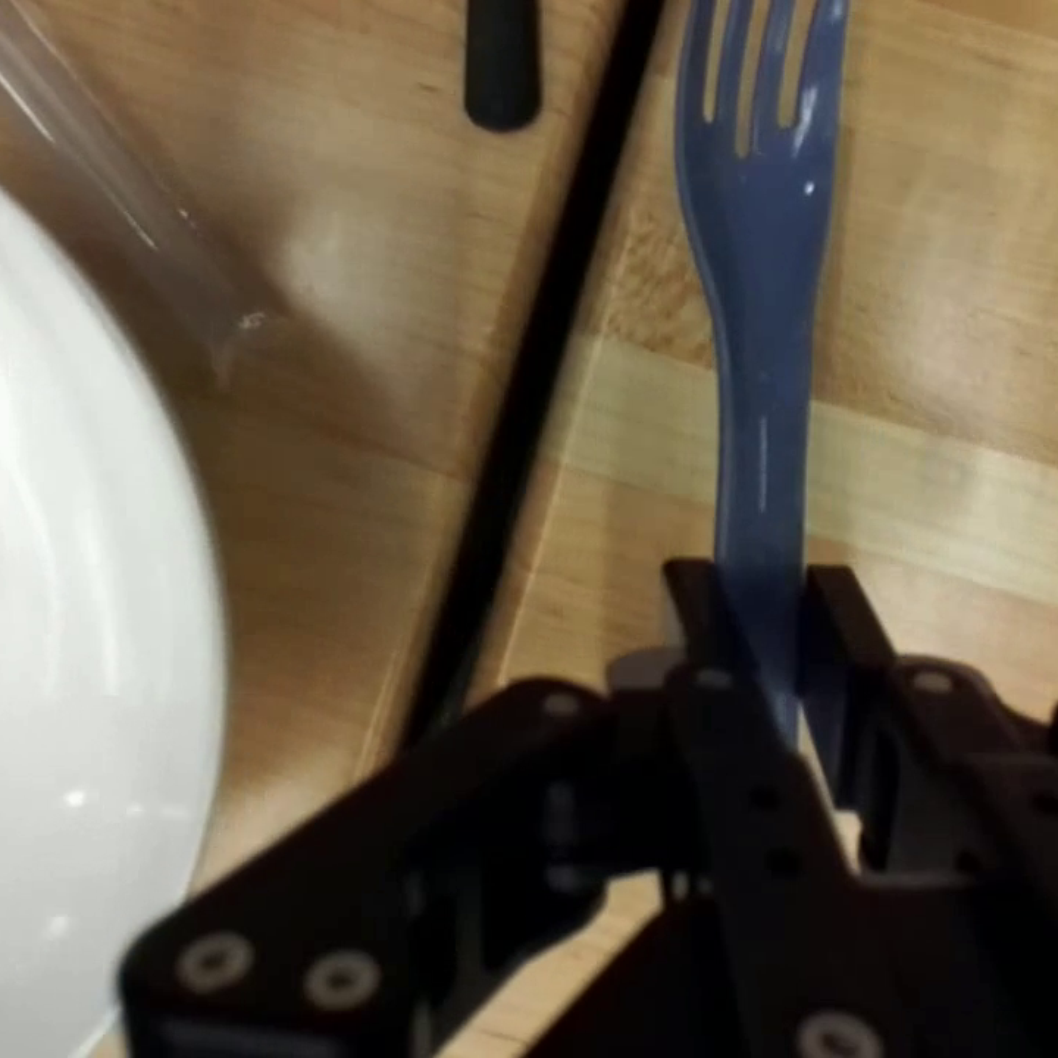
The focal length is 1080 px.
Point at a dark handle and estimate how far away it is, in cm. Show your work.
Pixel: (491, 49)
Edge pixels: (465, 65), (540, 65)
Size in the image = 540 - 465 = 75 px
True size: about 1.5 cm
Depth = focal length * true size / size in the image = 1080 * 1.5 / 75 = 21.6 cm
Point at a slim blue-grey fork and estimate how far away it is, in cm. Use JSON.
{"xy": [758, 193], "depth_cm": 17.1}
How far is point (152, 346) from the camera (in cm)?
22.3
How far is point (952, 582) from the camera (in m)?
0.226
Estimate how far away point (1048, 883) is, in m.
0.088
